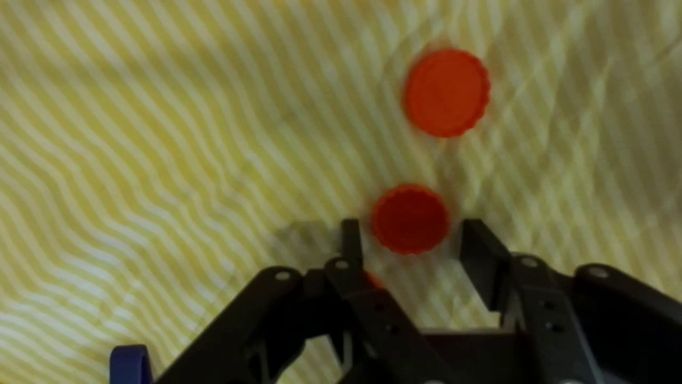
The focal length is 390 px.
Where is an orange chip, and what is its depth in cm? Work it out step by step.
Location: (409, 218)
Edges: (386, 192), (434, 248)
Size in pixels = √((434 - 386)² + (248 - 192)²) = 74 px
Actual size ≈ 3.0 cm
Depth = focal length · actual size / size in pixels = 390 · 3.0 / 74 = 15.8 cm
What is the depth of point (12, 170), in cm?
14.6
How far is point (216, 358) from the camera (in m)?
0.087
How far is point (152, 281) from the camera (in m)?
0.161
